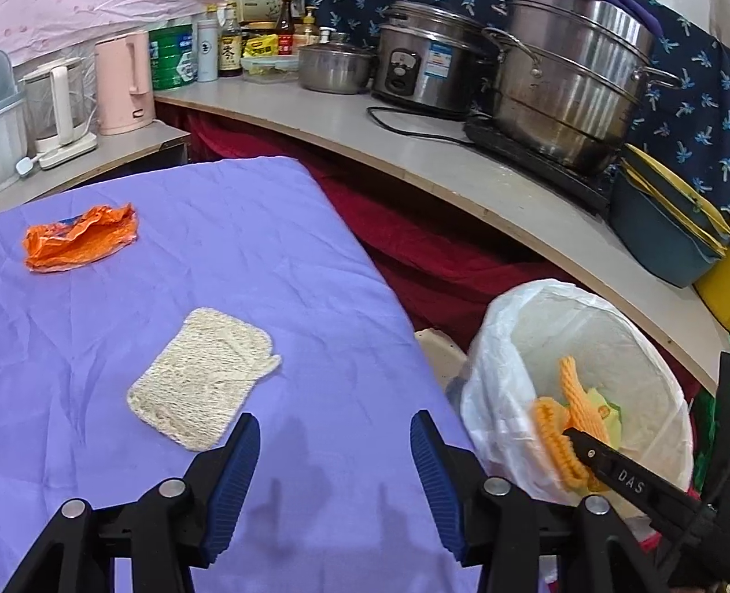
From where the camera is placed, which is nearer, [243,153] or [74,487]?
[74,487]

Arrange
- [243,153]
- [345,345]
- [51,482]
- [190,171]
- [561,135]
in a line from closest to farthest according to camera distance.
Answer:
[51,482] → [345,345] → [190,171] → [561,135] → [243,153]

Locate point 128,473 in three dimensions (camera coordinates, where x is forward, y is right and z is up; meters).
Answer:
(0.152, -0.134, -0.100)

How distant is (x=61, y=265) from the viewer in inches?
9.72

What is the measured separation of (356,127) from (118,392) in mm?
516

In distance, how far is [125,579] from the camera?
10.7 centimetres

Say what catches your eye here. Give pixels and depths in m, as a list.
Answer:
- crumpled orange wrapper (80, 238): 0.256 m

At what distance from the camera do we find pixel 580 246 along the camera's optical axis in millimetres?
390

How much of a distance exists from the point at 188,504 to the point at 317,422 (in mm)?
148

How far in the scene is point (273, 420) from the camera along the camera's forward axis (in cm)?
20.3

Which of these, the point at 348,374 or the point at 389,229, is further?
the point at 389,229

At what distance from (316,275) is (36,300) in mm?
265

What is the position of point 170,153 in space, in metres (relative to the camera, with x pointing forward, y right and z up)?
(0.601, -0.382, 0.299)

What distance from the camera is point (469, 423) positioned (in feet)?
0.738

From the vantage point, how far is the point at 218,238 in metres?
0.321

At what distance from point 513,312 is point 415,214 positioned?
33.3cm

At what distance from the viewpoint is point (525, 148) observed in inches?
20.50

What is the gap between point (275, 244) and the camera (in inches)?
12.94
